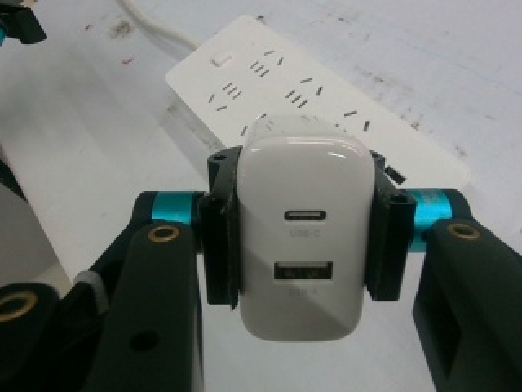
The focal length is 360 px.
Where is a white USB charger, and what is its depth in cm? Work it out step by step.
Pixel: (302, 224)
Edges: (240, 227), (367, 227)
Span in the image = 367 - 240 = 127 px
Physical span ≈ 3.4 cm
Distance = focal length · physical span / span in the image = 360 · 3.4 / 127 = 9.6 cm
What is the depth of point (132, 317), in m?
0.056
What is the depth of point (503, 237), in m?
0.189
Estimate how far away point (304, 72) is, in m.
0.236
